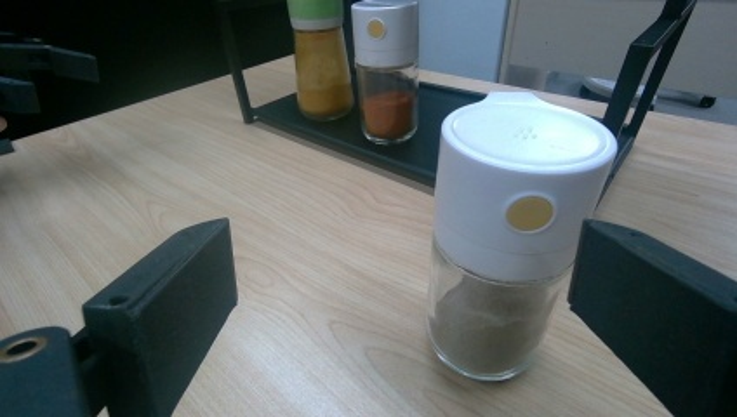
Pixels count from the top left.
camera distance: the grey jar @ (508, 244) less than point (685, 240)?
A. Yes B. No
A. Yes
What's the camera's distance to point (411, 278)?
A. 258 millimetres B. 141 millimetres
A. 258 millimetres
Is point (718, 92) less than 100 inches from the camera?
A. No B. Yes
B. Yes
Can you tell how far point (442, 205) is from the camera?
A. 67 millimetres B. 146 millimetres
B. 146 millimetres
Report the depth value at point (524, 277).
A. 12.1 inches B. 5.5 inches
B. 5.5 inches
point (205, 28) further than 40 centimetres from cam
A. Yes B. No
A. Yes
